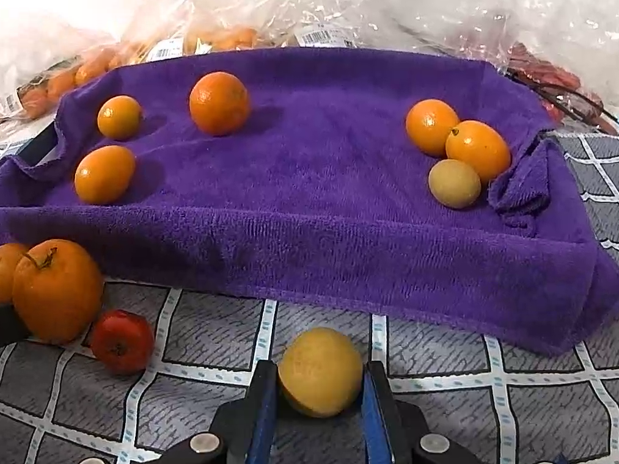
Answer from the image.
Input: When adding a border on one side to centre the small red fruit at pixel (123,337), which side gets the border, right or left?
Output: left
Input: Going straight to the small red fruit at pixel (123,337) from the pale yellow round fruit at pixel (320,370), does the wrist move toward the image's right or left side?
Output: left
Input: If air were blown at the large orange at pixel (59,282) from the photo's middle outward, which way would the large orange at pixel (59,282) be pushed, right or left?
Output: left
